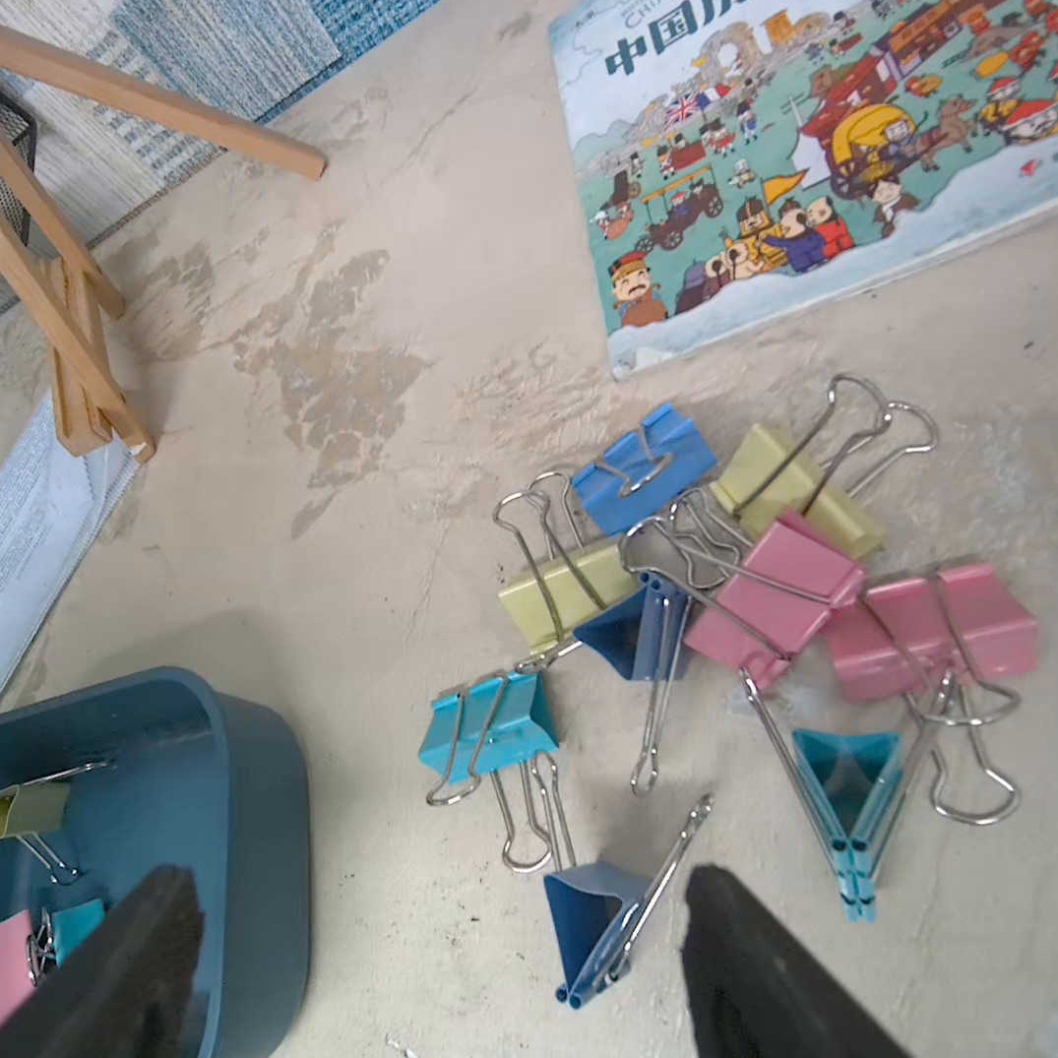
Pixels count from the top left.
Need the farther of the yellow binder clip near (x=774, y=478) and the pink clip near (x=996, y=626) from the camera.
Looks like the yellow binder clip.
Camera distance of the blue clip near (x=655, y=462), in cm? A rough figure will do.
It's 23 centimeters away.
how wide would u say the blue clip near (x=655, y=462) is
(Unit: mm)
About 33 millimeters, judging by the image.
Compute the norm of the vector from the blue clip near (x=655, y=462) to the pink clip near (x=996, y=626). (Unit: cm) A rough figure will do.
They're about 10 centimeters apart.
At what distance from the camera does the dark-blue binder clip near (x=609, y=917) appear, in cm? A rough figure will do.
Close to 21 centimeters.
